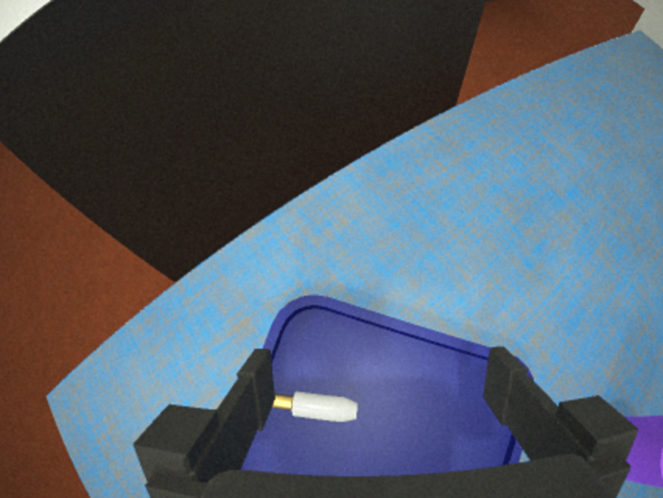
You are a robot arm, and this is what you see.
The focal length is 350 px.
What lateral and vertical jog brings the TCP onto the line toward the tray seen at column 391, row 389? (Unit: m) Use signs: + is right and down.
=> [0.008, 0.027]
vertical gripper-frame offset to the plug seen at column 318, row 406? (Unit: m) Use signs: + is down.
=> 0.029
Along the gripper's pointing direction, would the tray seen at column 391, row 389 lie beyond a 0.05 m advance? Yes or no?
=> no
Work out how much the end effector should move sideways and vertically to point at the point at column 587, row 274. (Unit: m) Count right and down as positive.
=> [0.151, -0.030]
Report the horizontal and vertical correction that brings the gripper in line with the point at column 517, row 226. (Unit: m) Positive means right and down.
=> [0.099, -0.060]
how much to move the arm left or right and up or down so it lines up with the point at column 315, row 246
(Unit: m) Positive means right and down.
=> [-0.036, -0.046]
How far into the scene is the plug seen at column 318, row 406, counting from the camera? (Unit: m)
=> 0.166
